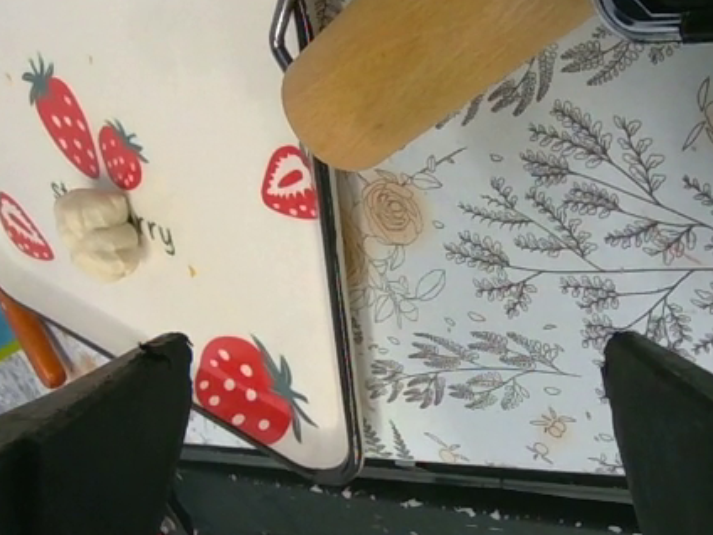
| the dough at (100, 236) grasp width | 3.2 centimetres |
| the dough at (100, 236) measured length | 4.7 centimetres |
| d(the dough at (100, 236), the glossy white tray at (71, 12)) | 10.5 centimetres |
